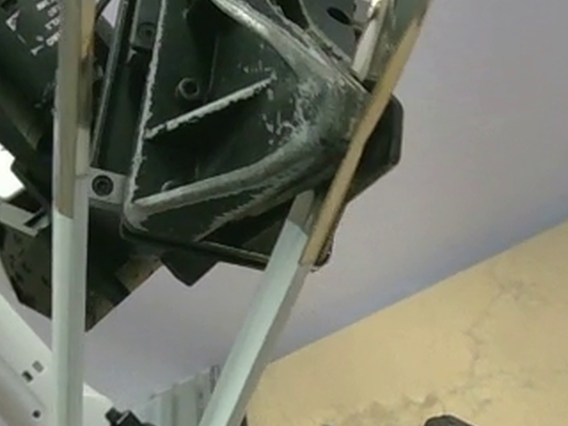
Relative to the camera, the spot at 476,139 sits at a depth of 32.1 inches.
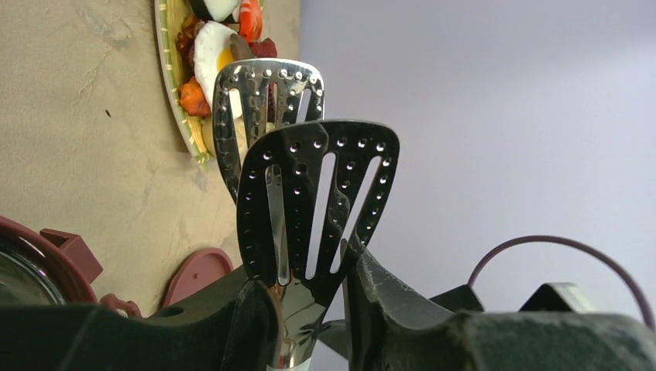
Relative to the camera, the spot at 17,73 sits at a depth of 7.5 inches.
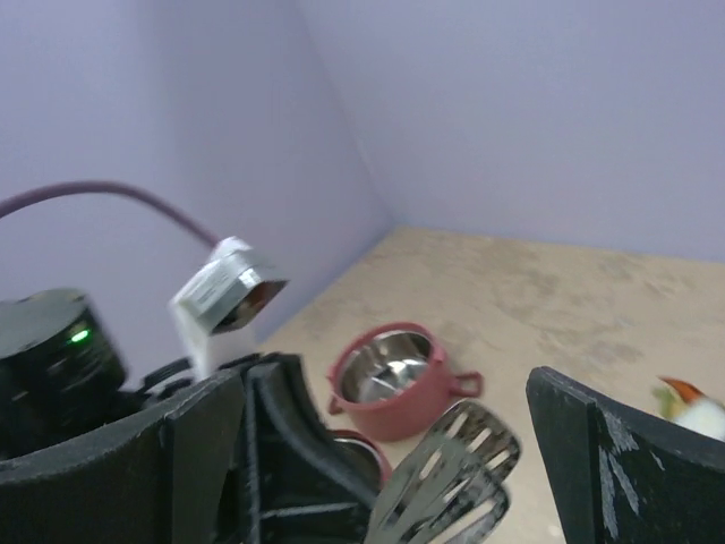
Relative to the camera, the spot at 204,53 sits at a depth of 31.5 inches.
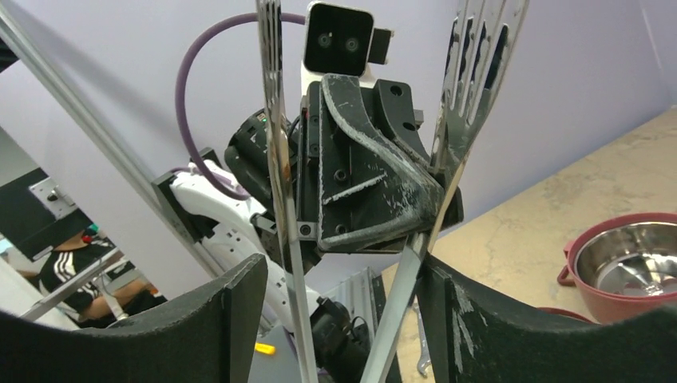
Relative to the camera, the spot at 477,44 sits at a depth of 3.7 inches.
